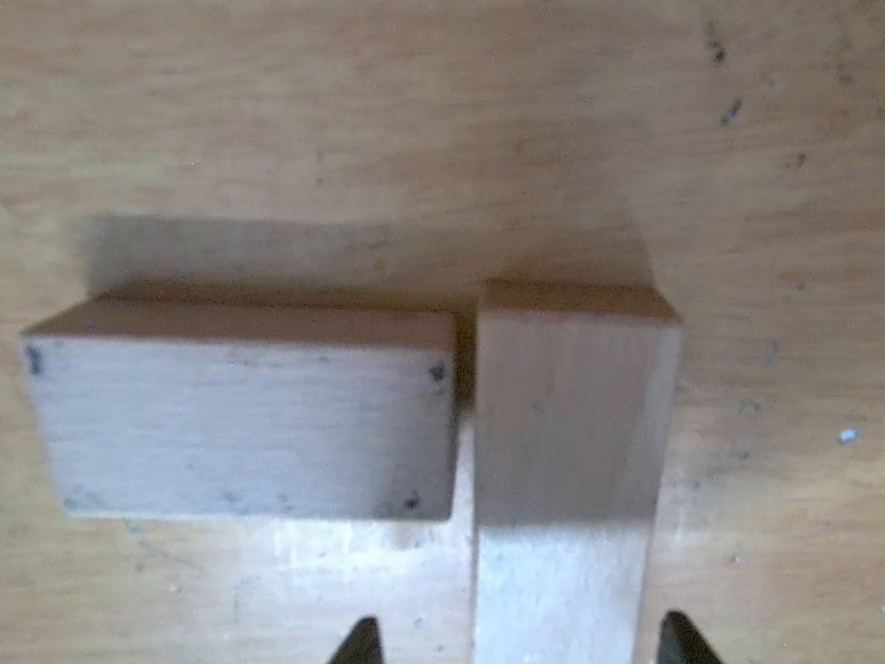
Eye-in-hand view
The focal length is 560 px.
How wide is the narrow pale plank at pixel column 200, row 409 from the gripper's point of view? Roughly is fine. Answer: 30 millimetres
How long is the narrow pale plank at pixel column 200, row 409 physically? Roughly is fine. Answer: 60 millimetres
